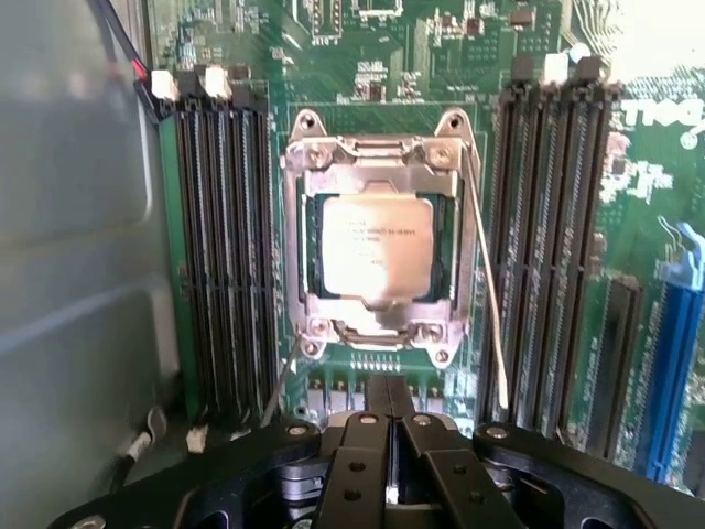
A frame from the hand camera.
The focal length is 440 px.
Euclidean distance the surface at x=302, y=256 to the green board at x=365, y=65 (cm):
8
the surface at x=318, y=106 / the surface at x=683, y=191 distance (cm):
14
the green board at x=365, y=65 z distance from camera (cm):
16
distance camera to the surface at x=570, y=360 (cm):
18
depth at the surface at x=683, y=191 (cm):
16
